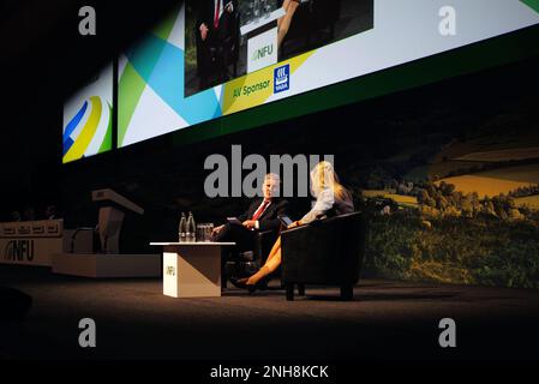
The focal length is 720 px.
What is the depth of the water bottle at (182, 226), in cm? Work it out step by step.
Edge pixels: (183, 212), (182, 241)
Real span ≈ 23.5 cm
Span in pixels = sqrt((183 - 182)^2 + (241 - 212)^2) = 29 px
Distance from the camera = focal length * real span / span in pixels = 720 * 23.5 / 29 = 583.4 cm
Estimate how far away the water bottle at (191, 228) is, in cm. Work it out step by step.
Edge pixels: (191, 211), (190, 240)
Real span ≈ 23.2 cm
Span in pixels = sqrt((191 - 190)^2 + (240 - 211)^2) = 29 px
Distance from the camera = focal length * real span / span in pixels = 720 * 23.2 / 29 = 576.0 cm
